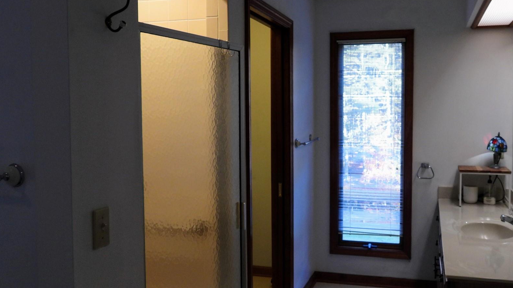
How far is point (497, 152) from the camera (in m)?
3.386
